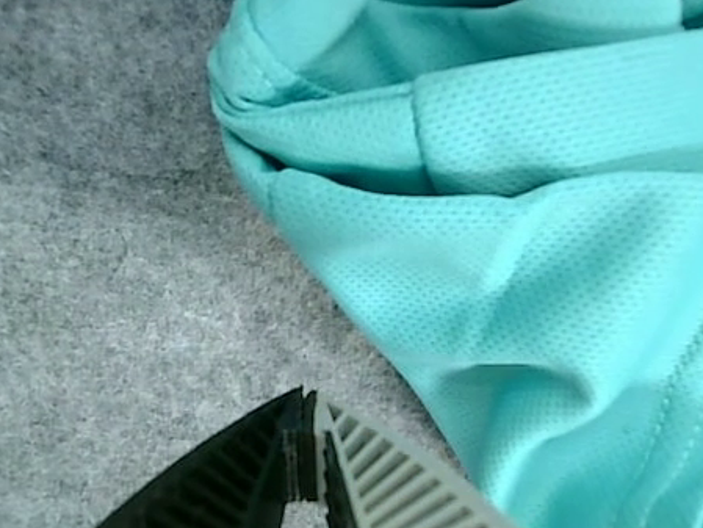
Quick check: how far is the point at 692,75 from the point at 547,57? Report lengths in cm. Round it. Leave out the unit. 3
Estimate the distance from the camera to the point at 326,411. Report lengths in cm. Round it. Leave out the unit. 12
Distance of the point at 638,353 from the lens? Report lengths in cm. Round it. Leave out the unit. 13
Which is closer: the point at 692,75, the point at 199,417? point at 692,75
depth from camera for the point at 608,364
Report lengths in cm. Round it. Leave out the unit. 12
